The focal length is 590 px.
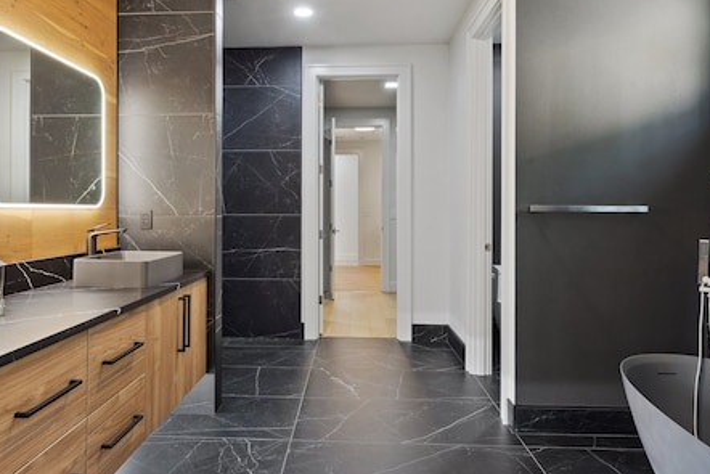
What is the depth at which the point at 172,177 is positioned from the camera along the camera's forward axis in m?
3.20

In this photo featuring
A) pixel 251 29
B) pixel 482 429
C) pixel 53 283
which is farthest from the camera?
pixel 251 29

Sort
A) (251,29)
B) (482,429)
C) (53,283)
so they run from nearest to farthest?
(53,283) < (482,429) < (251,29)

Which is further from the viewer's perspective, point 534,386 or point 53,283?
point 534,386

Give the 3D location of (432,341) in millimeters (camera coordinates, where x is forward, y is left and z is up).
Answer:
(5103, -672, -914)

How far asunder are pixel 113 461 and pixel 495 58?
3.85 metres

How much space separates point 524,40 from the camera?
3024mm

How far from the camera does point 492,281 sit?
13.7 ft

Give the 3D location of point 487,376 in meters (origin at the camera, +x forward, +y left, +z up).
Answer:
(4.03, -0.91, -0.96)

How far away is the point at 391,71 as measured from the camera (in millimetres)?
5208

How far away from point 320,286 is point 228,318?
2.84 ft

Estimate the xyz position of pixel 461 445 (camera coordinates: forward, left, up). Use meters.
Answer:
(2.74, -0.50, -0.99)

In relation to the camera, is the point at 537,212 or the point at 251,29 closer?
the point at 537,212

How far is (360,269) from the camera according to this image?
1202 cm

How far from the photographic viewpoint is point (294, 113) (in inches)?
204

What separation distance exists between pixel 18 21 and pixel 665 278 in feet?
10.3

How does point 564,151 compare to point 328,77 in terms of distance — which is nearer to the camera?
point 564,151

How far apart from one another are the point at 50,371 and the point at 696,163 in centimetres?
299

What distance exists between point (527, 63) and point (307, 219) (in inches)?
102

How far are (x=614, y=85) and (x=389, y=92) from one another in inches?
182

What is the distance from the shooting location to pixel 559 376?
2990 millimetres

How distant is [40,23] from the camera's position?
8.09 ft

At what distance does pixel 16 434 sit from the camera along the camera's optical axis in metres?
1.22
